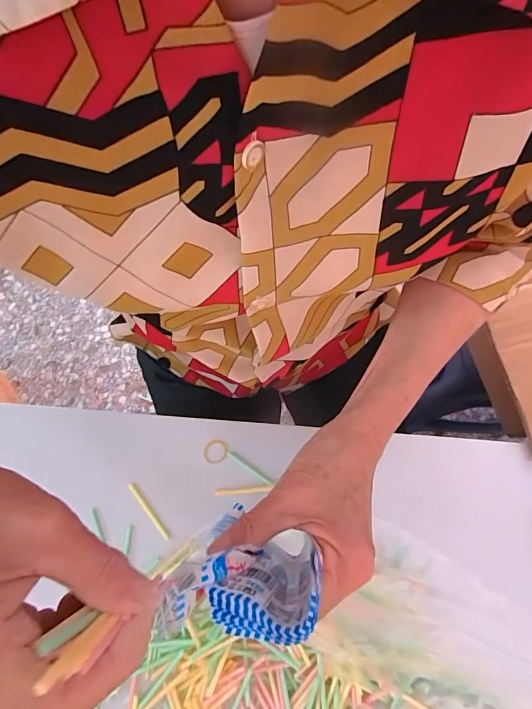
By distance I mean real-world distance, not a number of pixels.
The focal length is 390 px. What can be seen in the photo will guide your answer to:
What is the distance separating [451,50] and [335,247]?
10.1 centimetres

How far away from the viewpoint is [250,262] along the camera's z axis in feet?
0.748

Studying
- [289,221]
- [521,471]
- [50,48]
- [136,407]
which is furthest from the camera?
[136,407]

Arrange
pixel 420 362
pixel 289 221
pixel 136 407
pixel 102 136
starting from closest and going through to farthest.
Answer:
pixel 102 136 < pixel 289 221 < pixel 420 362 < pixel 136 407

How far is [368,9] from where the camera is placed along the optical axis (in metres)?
0.142

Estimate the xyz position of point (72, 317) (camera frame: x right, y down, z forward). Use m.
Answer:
(-0.548, -0.104, 1.102)

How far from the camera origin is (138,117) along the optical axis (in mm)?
175

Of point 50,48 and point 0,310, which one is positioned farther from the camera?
point 0,310

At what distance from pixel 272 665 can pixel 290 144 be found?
1.239 feet

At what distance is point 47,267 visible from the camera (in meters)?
0.230

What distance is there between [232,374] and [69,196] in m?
0.198

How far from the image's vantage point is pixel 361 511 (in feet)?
0.723

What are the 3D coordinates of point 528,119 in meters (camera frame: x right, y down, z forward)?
(0.114, -0.102, 0.170)

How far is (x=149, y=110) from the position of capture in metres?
0.171

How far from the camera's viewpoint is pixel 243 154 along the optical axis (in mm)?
181

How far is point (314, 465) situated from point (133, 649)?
0.121 meters

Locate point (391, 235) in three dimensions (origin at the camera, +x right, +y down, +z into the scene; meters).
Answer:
(0.071, -0.067, 0.219)

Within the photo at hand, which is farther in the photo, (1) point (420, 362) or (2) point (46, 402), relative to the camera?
(2) point (46, 402)

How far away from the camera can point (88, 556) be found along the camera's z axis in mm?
160

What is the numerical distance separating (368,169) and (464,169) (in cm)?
4.5

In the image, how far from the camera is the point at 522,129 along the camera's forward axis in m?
0.174

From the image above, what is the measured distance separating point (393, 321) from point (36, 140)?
0.244 m

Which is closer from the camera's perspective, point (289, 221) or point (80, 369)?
point (289, 221)
